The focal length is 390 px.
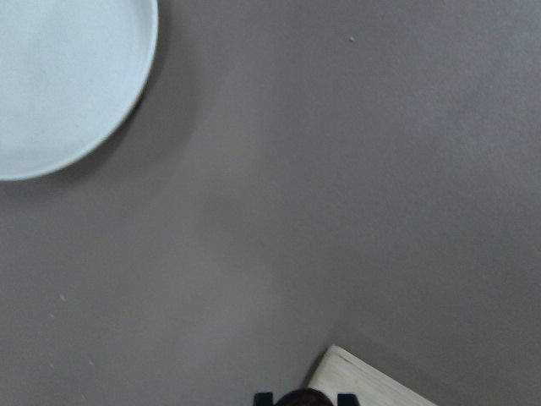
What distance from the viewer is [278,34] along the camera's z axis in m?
0.266

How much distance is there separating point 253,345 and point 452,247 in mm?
140

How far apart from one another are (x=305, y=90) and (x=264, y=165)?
0.057 m

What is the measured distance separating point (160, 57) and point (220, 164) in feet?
0.289

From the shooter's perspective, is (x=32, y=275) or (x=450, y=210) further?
(x=32, y=275)

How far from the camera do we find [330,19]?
26.3cm

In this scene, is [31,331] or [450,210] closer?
[450,210]

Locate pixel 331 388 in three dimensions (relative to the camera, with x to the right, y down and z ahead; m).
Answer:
(0.035, 0.109, 0.228)

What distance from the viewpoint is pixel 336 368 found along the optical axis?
22.9 centimetres

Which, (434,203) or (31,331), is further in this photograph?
(31,331)

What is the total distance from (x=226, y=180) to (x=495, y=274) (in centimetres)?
17.9

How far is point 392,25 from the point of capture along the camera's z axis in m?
0.258

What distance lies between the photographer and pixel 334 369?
0.229 m

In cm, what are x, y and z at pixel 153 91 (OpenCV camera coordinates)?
(-8.2, -7.7, 27.3)

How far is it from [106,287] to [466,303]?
0.233 metres

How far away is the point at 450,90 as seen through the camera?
25.0 centimetres

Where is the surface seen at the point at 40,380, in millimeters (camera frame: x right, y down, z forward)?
(-157, 121, 264)

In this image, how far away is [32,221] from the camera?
0.901 feet

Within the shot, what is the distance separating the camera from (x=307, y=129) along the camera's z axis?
25.9 cm

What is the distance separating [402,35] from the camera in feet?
0.842

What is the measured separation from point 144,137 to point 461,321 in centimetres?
23.8
